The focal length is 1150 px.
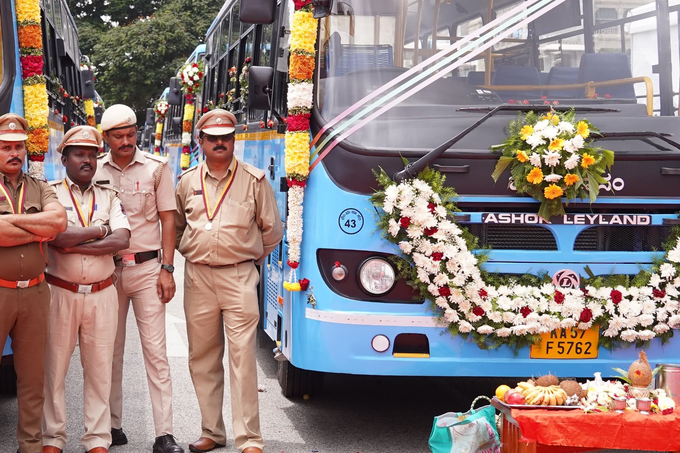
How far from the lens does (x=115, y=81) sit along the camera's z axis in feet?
113

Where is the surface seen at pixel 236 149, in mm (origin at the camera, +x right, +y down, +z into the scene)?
(-897, -671, 9947)

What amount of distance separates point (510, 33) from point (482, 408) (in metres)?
2.02

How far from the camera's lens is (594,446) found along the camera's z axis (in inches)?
224

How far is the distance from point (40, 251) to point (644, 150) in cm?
323

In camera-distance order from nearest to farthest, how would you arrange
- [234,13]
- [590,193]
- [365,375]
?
[590,193], [365,375], [234,13]

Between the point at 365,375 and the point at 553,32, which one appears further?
the point at 365,375

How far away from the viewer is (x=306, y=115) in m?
6.32

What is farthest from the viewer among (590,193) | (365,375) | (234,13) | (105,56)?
(105,56)

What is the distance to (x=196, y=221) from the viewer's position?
6.48 metres

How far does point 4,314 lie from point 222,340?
140 cm

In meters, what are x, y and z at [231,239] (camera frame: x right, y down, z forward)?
(-0.61, 0.07, 6.40)

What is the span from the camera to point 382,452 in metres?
6.82

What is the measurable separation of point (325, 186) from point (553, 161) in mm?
1175

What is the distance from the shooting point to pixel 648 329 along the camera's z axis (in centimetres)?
632

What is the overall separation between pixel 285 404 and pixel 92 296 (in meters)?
2.25

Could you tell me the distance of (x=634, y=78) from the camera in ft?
21.3

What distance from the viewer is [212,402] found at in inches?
261

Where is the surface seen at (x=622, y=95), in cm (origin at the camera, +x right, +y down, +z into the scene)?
(151, -71, 646)

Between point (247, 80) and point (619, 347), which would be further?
point (247, 80)

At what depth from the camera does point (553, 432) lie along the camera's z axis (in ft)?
18.6

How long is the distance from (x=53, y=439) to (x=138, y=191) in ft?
4.79

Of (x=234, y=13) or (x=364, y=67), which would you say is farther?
(x=234, y=13)
